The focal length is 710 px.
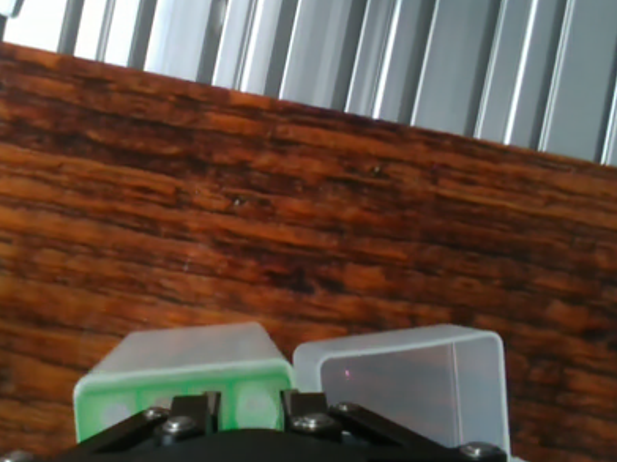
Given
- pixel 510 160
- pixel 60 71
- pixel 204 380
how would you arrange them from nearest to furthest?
1. pixel 204 380
2. pixel 60 71
3. pixel 510 160

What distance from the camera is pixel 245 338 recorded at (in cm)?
35.7

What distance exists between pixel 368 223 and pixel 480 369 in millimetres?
114

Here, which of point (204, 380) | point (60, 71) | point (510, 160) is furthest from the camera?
point (510, 160)

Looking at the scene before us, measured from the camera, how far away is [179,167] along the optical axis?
407 millimetres

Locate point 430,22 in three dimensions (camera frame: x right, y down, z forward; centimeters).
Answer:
(7.2, -12.4, 42.7)

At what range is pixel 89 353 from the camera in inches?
15.89

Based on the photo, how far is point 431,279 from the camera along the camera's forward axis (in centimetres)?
42.8

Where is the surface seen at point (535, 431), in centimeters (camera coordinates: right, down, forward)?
(13.4, 11.9, 43.9)

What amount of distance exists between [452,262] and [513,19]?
15.0 cm

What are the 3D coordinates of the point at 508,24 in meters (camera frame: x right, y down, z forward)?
(0.120, -0.124, 0.434)

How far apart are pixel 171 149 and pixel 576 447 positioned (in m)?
0.30

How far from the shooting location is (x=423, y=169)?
0.43 m

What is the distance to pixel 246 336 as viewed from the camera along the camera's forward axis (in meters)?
0.36

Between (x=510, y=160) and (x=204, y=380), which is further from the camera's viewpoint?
(x=510, y=160)

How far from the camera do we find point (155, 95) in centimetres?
40.5

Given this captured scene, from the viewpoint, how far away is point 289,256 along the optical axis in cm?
41.7

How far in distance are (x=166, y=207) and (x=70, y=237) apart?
0.06 m

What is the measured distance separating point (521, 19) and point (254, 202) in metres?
0.20

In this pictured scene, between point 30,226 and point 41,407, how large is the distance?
10.3 centimetres

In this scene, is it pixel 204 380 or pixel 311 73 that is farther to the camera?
pixel 311 73

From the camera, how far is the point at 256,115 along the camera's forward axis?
1.353 feet

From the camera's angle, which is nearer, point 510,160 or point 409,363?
point 409,363
